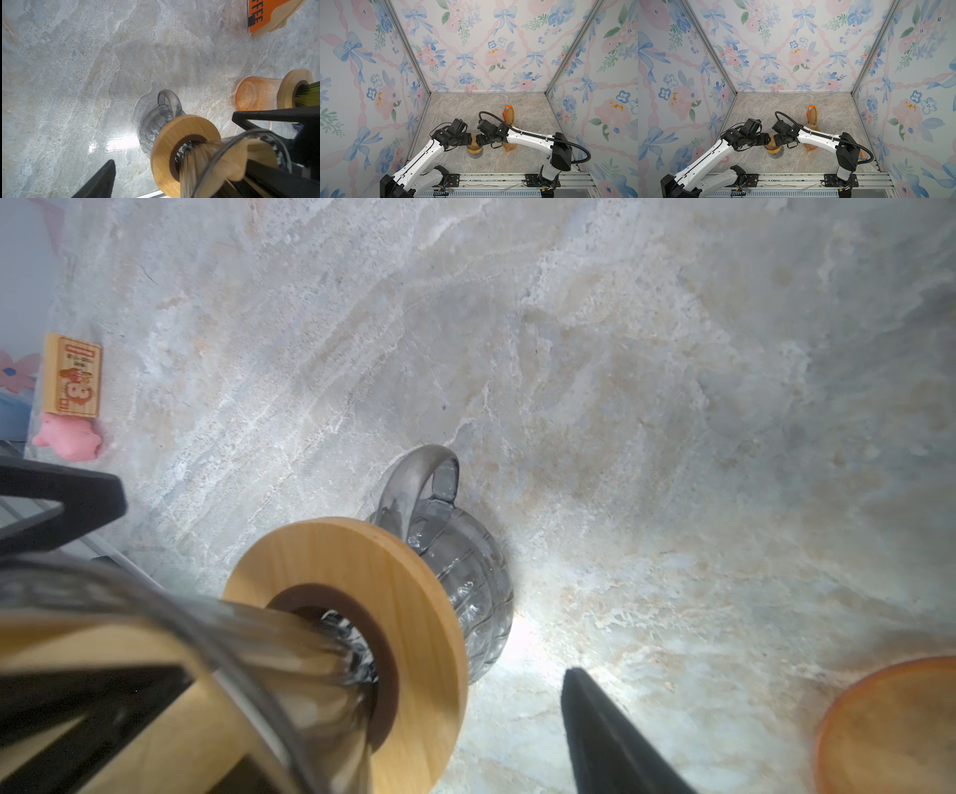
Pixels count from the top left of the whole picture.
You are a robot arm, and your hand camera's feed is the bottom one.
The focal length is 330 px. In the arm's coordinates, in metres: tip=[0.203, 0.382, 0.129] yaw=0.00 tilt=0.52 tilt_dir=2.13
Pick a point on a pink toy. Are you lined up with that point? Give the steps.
Pink toy: pixel (70, 440)
Going straight down, the gripper lands at: (456, 671)
Offset right in the image: about -0.370 m
Offset up in the image: about 0.090 m
Image right, in the arm's axes = (cos(yaw), sin(yaw)) = (cos(0.00), sin(0.00)) = (1.000, 0.000)
Image up, in the arm's axes = (-sin(yaw), cos(yaw)) = (0.000, 1.000)
Move = offset right * image right + offset up * image up = -0.370 * (1.000, 0.000) + 0.090 * (0.000, 1.000) = (-0.370, 0.090) m
New position = tip + move = (0.203, 0.382) + (-0.370, 0.090) = (-0.167, 0.472) m
Length of the move = sqrt((-0.370)^2 + 0.090^2) = 0.381 m
Lined up (within 0.02 m)? 0.381 >= 0.02, so no
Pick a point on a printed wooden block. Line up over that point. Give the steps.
Printed wooden block: pixel (73, 375)
Going straight down, the gripper lands at: (456, 671)
Offset right in the image: about -0.361 m
Offset up in the image: about 0.140 m
Image right, in the arm's axes = (cos(yaw), sin(yaw)) = (cos(0.00), sin(0.00)) = (1.000, 0.000)
Image up, in the arm's axes = (-sin(yaw), cos(yaw)) = (0.000, 1.000)
Move = offset right * image right + offset up * image up = -0.361 * (1.000, 0.000) + 0.140 * (0.000, 1.000) = (-0.361, 0.140) m
New position = tip + move = (0.203, 0.382) + (-0.361, 0.140) = (-0.158, 0.522) m
Length of the move = sqrt((-0.361)^2 + 0.140^2) = 0.387 m
Lined up already (within 0.02 m)? 0.387 >= 0.02, so no
